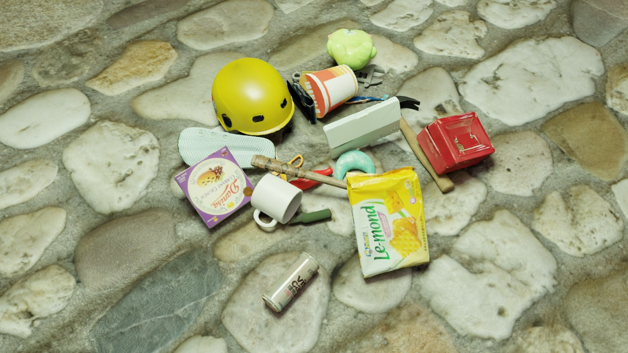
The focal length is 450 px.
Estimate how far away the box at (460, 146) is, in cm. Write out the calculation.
Opposite edges: (426, 157), (483, 127)
Physical span across the view: about 16.2 cm
Span in pixels = sqrt((483 - 426)^2 + (157 - 127)^2) = 64 px
Distance = focal length * physical span / span in pixels = 450 * 16.2 / 64 = 113.9 cm
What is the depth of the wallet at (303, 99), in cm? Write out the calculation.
Opposite edges: (286, 81), (316, 119)
Physical span across the view: about 13.2 cm
Span in pixels = sqrt((316 - 286)^2 + (119 - 81)^2) = 48 px
Distance = focal length * physical span / span in pixels = 450 * 13.2 / 48 = 123.8 cm
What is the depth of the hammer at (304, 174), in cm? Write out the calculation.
Opposite edges: (251, 158), (347, 188)
Physical span across the view: about 23.9 cm
Span in pixels = sqrt((347 - 251)^2 + (188 - 158)^2) = 101 px
Distance = focal length * physical span / span in pixels = 450 * 23.9 / 101 = 106.5 cm
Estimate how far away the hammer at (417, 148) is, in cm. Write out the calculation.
Opposite edges: (402, 96), (443, 193)
Physical span across the view: about 28.0 cm
Span in pixels = sqrt((443 - 402)^2 + (193 - 96)^2) = 105 px
Distance = focal length * physical span / span in pixels = 450 * 28.0 / 105 = 120.0 cm
